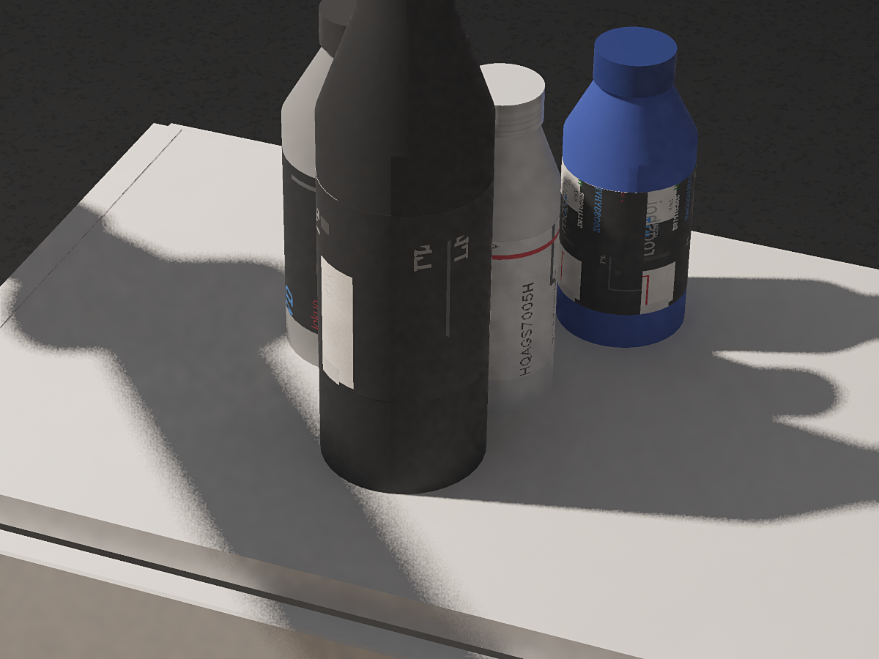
Is the spot at pixel x=869, y=571 more remote from the camera than the spot at pixel x=243, y=587? (Y/N) N
Say the depth of the bottle at pixel x=627, y=195. 989 mm
How far is the spot at pixel x=268, y=160 from where the picture was taken? 1139 mm
How far is the spot at pixel x=641, y=618 from me, looking through this camera? 898 mm
